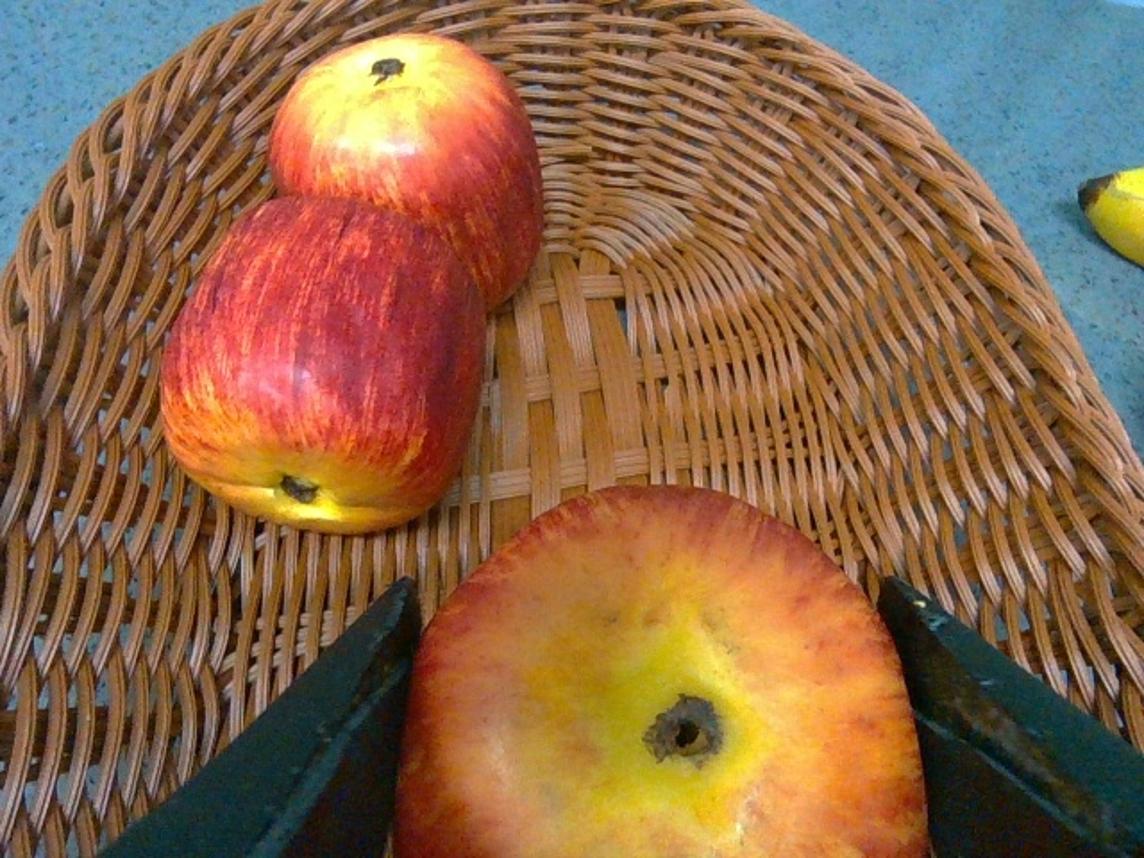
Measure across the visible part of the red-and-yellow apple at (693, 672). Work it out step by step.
True span ~ 5.6 cm
Edge pixels: (415, 672), (901, 672)
Span in the image = 901 - 415 = 486 px
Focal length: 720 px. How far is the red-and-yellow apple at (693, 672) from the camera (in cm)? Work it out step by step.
Depth = focal length * true span / span in the image = 720 * 5.6 / 486 = 8.3 cm
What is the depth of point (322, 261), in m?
0.138
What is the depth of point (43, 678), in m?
0.129
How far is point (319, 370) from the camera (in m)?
0.130
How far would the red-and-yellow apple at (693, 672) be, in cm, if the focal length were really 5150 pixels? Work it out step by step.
Depth = focal length * true span / span in the image = 5150 * 5.6 / 486 = 59.3 cm
